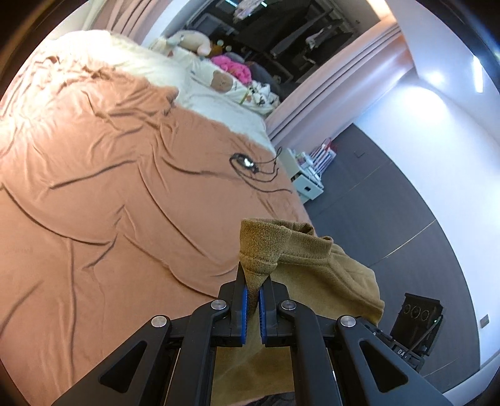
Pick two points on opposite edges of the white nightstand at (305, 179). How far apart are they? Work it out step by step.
True size ≈ 54.2 cm
Edge pixels: (289, 148), (315, 198)
Apparent size = √((315 − 289)² + (198 − 148)²) = 56 px
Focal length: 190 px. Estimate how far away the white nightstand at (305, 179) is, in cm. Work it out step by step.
Depth = focal length × true size / apparent size = 190 × 54.2 / 56 = 183.9 cm
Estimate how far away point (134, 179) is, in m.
0.39
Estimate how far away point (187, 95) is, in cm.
84.1
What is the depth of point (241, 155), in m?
0.79
